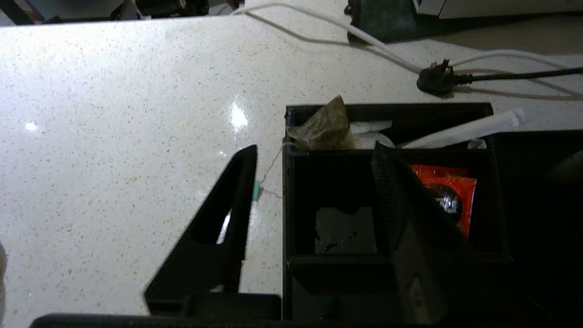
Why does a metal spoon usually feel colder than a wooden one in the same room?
Metal conducts heat away from your hand faster than wood does.
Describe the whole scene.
A camera looks down on a pale, speckled countertop, with two dark gripper fingers reaching in from the bottom. A black divided box on the right holds small items, including a crumpled brown item and something in shiny red packaging. Cables and a black plug lie on the counter near the top right.
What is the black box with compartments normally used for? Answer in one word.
Storage
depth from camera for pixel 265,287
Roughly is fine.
10 in
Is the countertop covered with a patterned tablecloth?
No, it's bare.
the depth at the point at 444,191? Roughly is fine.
9 in
